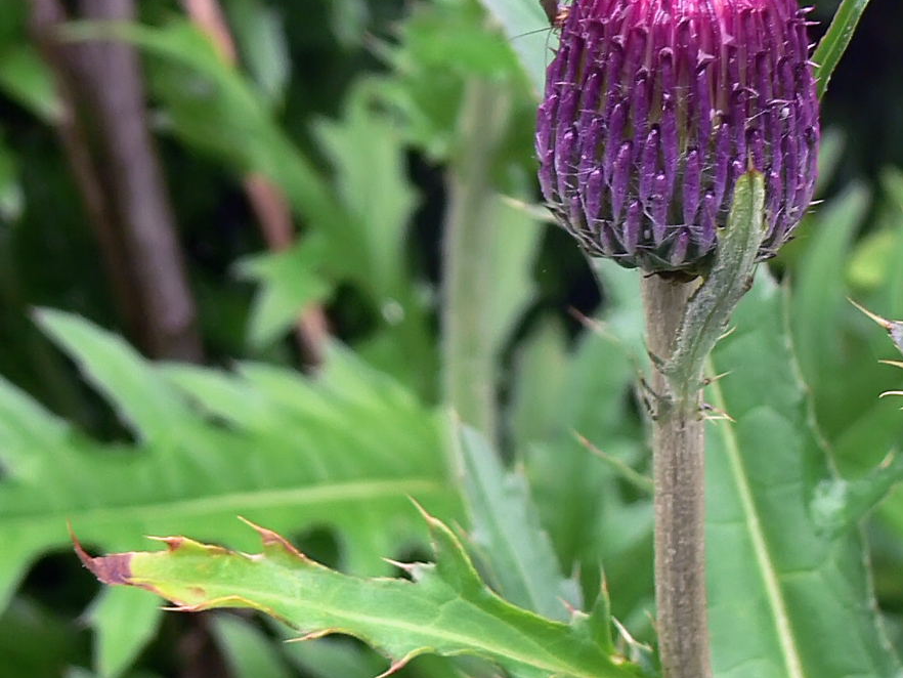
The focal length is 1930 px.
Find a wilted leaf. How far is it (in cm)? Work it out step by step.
Pixel: (380, 607)
Endpoints: (83, 555), (651, 676)
Size in pixels = √((651 − 83)² + (676 − 555)²) = 581 px
Real size ≈ 4.7 cm
Depth = focal length × real size / size in pixels = 1930 × 4.7 / 581 = 15.6 cm
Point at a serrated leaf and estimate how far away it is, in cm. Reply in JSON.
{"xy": [792, 623], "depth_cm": 19.3}
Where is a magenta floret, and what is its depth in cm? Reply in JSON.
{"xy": [680, 81], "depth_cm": 14.9}
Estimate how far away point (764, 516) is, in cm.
19.9
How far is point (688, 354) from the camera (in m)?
0.150
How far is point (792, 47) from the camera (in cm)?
15.1
